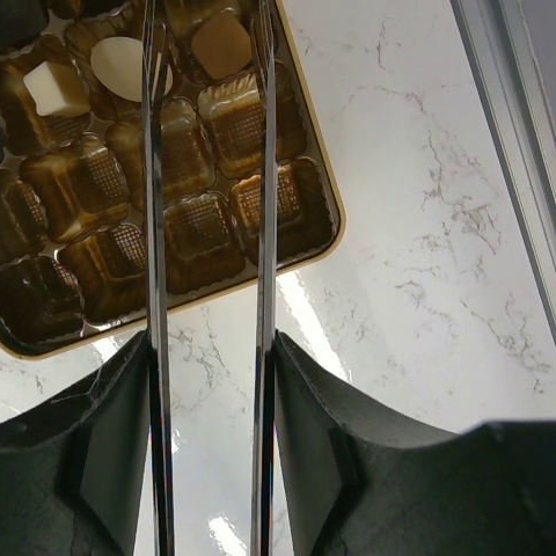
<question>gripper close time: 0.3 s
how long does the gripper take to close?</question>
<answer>0.3 seconds</answer>
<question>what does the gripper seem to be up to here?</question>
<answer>it looks like it's picking or placing chocolates in a sectioned tray.</answer>
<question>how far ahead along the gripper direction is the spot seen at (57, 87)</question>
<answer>approximately 11.7 cm</answer>
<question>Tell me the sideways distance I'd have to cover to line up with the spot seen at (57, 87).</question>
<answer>left 6.9 cm</answer>
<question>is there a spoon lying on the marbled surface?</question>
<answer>no, there's no spoon on it.</answer>
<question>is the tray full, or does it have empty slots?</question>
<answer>mostly empty slots</answer>
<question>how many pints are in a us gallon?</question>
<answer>there are 8 pints in a us gallon.</answer>
